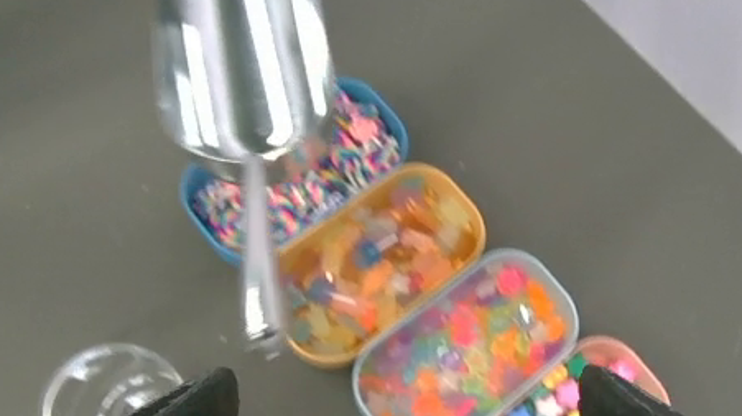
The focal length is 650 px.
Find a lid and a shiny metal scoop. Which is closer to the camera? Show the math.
Lid: pixel (463, 357), depth ≈ 52.4 cm
Shiny metal scoop: pixel (244, 64), depth ≈ 22.2 cm
Depths: 22.2 < 52.4
Answer: shiny metal scoop
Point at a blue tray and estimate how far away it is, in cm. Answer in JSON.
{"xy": [196, 181], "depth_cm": 52.6}
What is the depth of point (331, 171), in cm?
54.6
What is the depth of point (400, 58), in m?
0.622
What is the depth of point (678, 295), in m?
0.594
